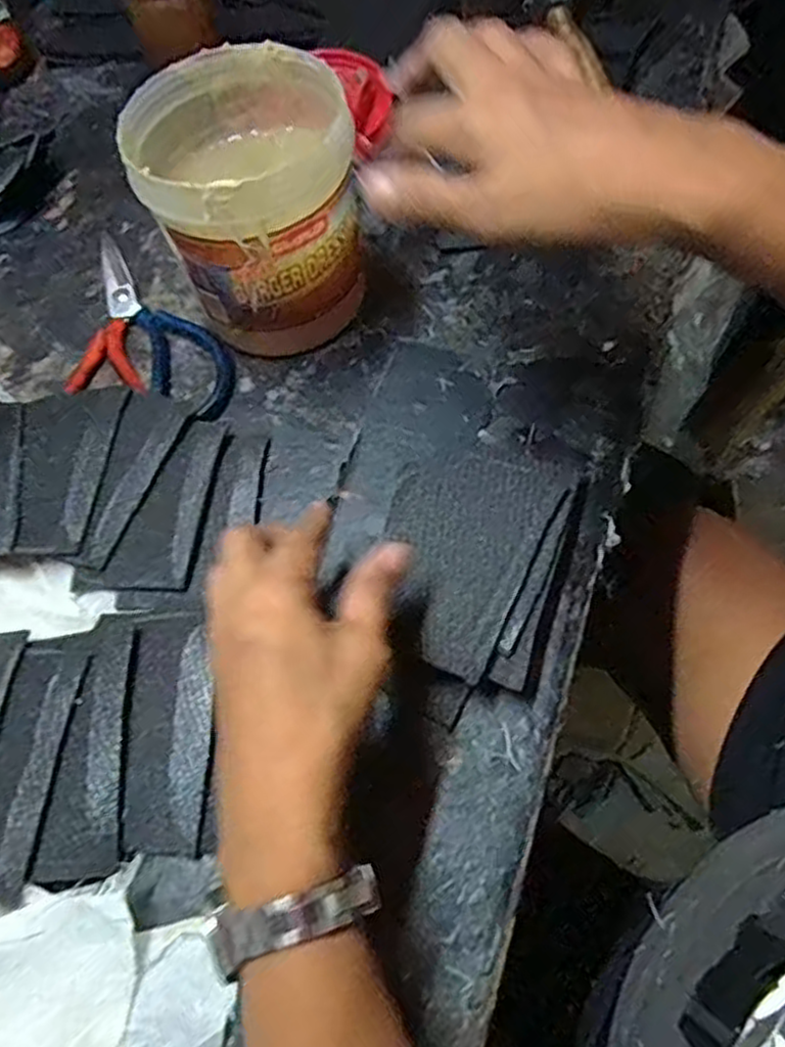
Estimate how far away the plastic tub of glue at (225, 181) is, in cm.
43.2
